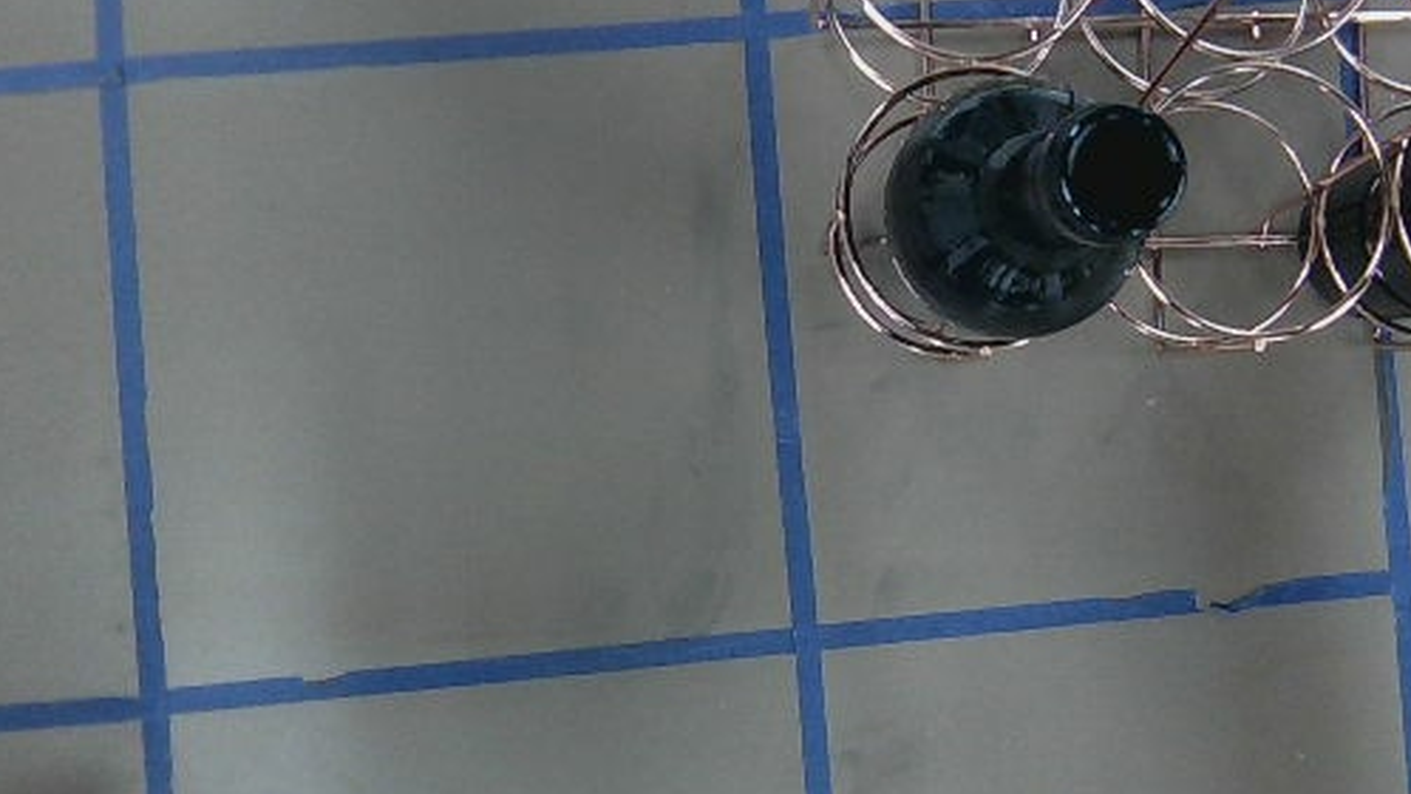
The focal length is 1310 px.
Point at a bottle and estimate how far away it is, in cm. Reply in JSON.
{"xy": [1027, 191], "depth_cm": 28.5}
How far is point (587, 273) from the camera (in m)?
0.500
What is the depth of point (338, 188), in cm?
49.4
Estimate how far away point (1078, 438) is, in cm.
51.1
